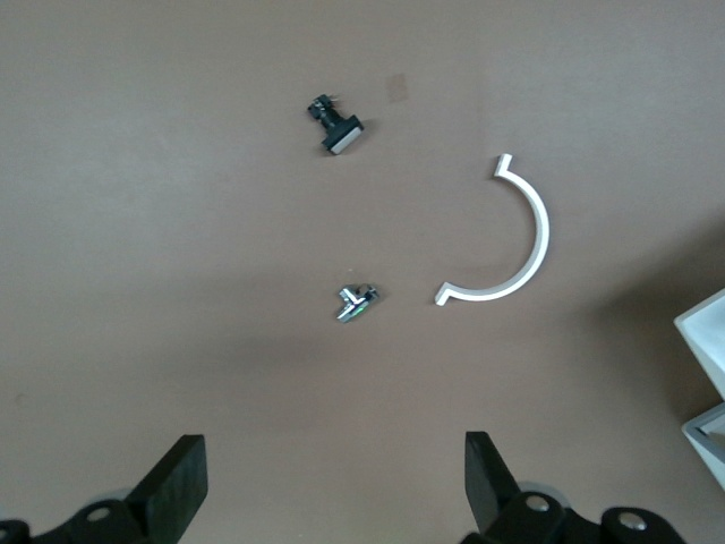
[request] What is the current distance between the fingertips and the curved strip?
[reply] Close to 42.0 cm.
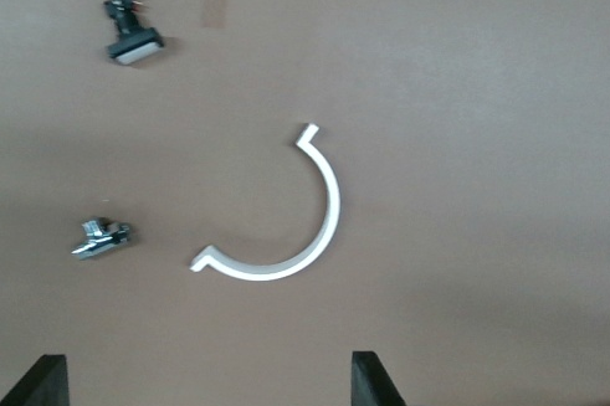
[request] What is the current distance between the fingertips and the curved strip?
[reply] Close to 33.9 cm.
